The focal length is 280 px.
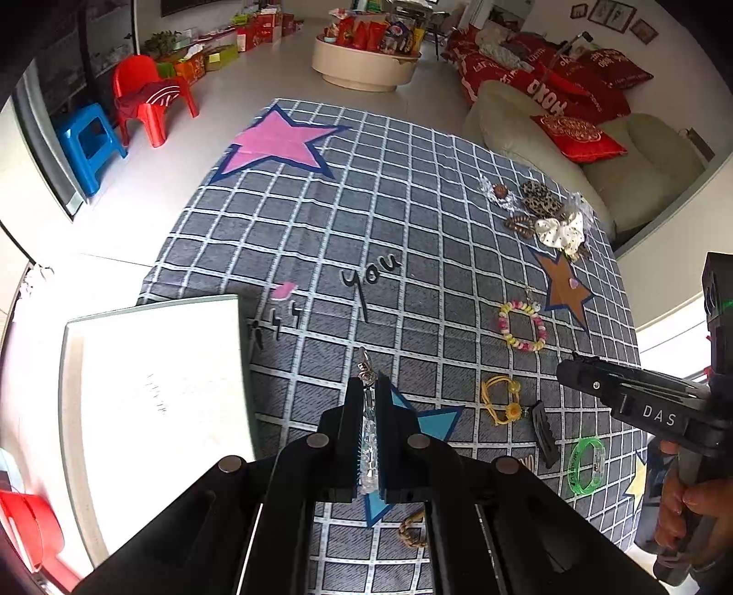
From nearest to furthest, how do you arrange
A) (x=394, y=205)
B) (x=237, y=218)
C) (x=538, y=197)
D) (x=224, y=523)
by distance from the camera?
(x=224, y=523) → (x=237, y=218) → (x=394, y=205) → (x=538, y=197)

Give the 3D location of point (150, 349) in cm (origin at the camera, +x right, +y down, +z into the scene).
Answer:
(-19.8, 3.3, 19.7)

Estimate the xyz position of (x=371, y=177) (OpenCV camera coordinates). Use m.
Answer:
(0.003, -0.178, 0.341)

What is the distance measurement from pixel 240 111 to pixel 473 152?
1497mm

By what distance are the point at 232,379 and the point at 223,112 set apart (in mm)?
1745

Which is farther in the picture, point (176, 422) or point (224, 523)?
point (176, 422)

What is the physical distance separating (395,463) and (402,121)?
537mm

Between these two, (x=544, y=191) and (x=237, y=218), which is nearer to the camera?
(x=237, y=218)

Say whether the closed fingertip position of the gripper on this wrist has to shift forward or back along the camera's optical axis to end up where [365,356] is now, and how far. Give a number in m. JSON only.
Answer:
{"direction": "forward", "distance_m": 0.114}

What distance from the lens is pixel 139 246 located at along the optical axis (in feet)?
2.59

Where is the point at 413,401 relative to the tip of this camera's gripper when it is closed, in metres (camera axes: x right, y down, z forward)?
(0.038, 0.043, 0.106)

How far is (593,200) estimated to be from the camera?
0.72 m

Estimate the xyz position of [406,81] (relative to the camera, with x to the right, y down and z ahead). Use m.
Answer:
(0.263, -1.674, 1.521)

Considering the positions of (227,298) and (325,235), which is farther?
(325,235)

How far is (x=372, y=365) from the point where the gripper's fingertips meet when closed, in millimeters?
113

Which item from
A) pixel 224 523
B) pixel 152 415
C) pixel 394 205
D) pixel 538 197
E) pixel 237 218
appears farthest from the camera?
pixel 538 197

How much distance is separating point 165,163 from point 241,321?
137.6 cm

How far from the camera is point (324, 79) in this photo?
1.52 metres

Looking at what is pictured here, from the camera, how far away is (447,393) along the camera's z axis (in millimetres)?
247

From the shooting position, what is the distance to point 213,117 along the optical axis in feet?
3.79

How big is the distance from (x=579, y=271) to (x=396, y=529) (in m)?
0.46

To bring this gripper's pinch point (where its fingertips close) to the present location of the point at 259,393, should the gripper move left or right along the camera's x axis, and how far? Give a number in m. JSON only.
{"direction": "left", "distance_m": 0.090}

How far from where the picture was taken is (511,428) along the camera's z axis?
244 millimetres

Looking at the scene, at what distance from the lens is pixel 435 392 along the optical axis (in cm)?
24.5

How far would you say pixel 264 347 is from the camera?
8.94 inches

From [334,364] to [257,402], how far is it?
7.3cm

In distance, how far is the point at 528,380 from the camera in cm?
26.9
